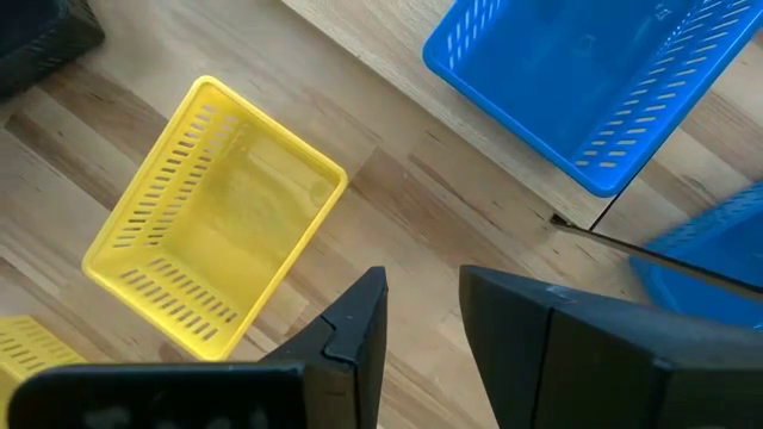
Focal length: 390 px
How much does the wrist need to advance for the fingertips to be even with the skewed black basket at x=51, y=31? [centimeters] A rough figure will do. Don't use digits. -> nineteen centimetres
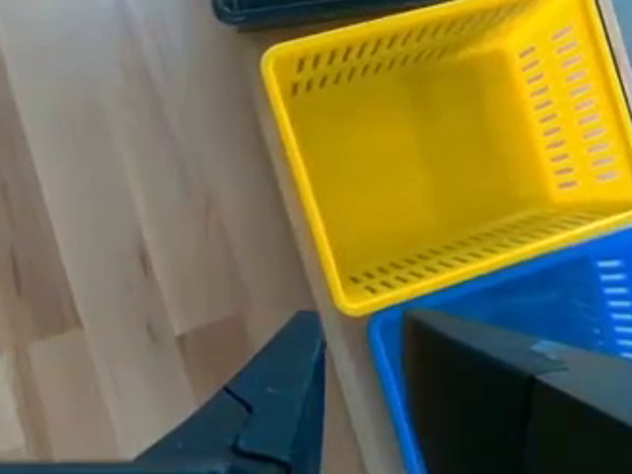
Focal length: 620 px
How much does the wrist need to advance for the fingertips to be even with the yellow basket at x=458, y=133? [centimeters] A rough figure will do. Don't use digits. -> twenty-three centimetres
